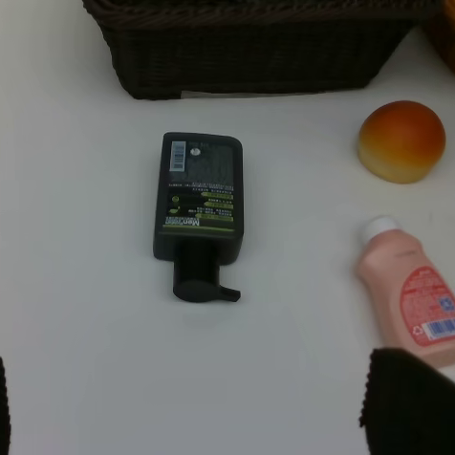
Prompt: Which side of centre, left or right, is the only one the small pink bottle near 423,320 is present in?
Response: Right

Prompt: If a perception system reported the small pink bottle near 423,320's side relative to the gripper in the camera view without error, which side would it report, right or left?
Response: Right

